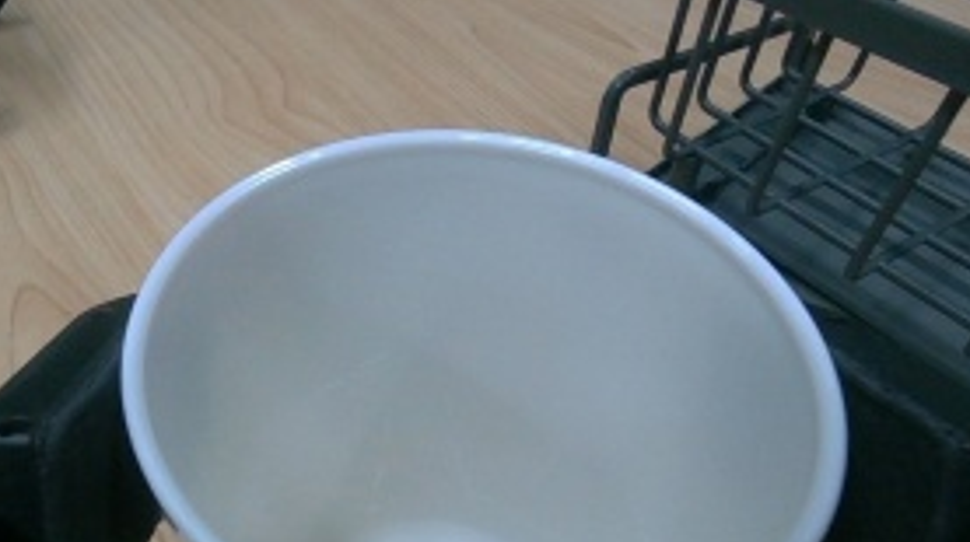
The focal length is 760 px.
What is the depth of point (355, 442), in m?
0.12
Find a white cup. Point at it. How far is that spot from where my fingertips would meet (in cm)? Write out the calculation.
Where the fingertips would meet: at (437, 347), depth ≈ 11.2 cm
White cup: at (485, 400), depth ≈ 12.1 cm
Forward = object depth − fingertip depth = 12.1 − 11.2 = 0.9 cm
Right of the fingertips ≈ 0.8 cm
Down from the fingertips ≈ 0.9 cm
Distance = √(forward² + right² + down²) = √(0.9² + 0.8² + 0.9²) = 1.5 cm
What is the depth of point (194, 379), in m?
0.09
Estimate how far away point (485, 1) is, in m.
0.38
